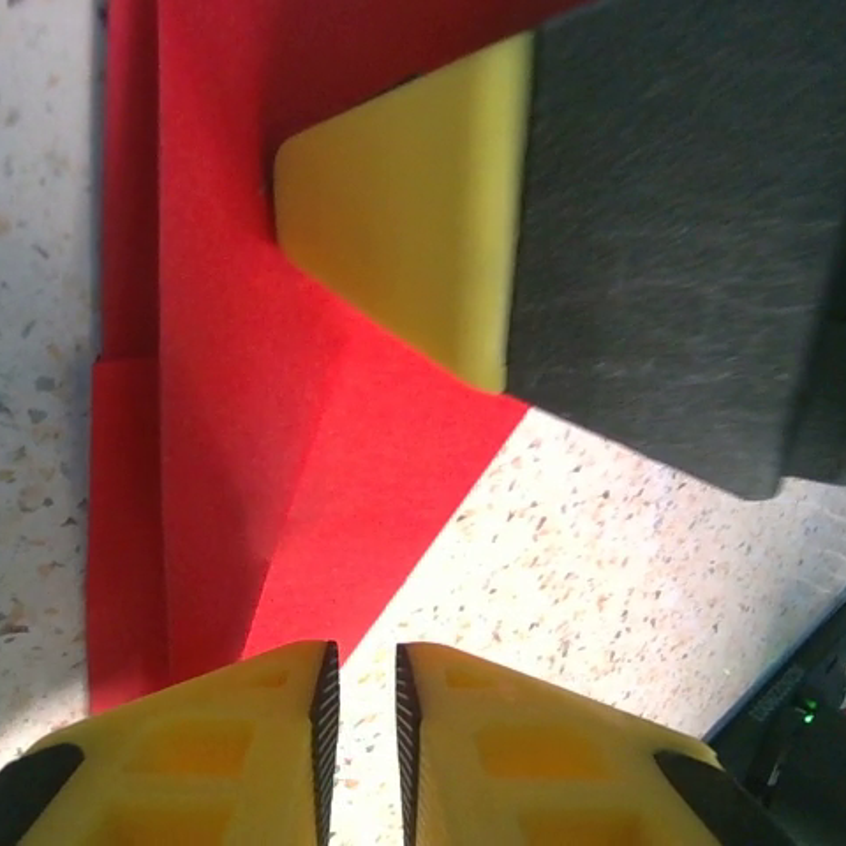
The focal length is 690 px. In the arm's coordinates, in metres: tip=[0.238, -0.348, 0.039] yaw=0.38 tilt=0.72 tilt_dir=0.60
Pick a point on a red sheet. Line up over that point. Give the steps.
Red sheet: pixel (312, 450)
Spot straight below the gripper: (265, 593)
Offset right in the image ≈ 0.011 m
Offset up in the image ≈ 0.022 m
Image right, in the arm's axes = (cos(yaw), sin(yaw)) = (cos(0.38), sin(0.38)) = (0.929, 0.371)
Image up, in the arm's axes = (-sin(yaw), cos(yaw)) = (-0.371, 0.929)
Move = offset right × image right + offset up × image up = 0.011 × (0.929, 0.371) + 0.022 × (-0.371, 0.929) = (0.002, 0.025) m
New position = tip + move = (0.238, -0.348) + (0.002, 0.025) = (0.240, -0.323) m
Length of the move = √(0.002² + 0.025²) = 0.025 m
Lined up to begin with (within 0.02 m)? 0.025 ≥ 0.02, so no
